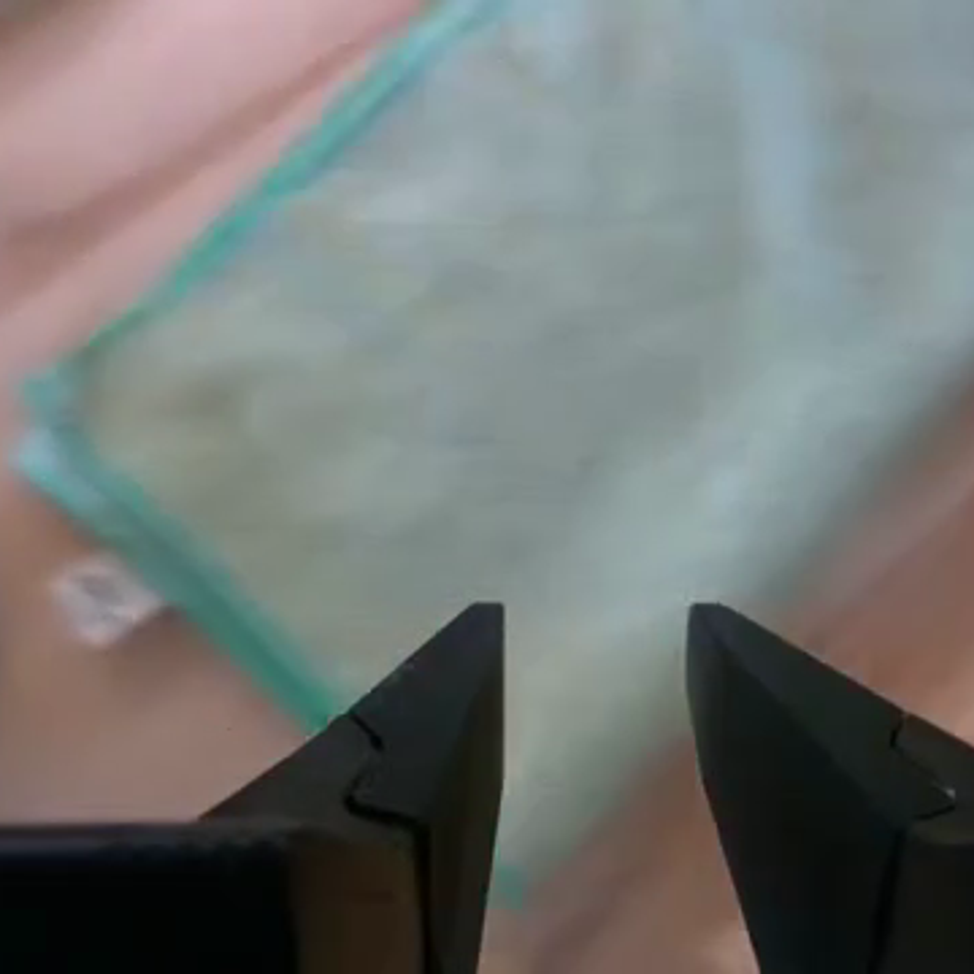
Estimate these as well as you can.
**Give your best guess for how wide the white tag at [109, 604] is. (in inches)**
That'd be about 0.8in.

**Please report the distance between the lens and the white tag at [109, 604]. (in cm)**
Roughly 24.0cm from the viewpoint.

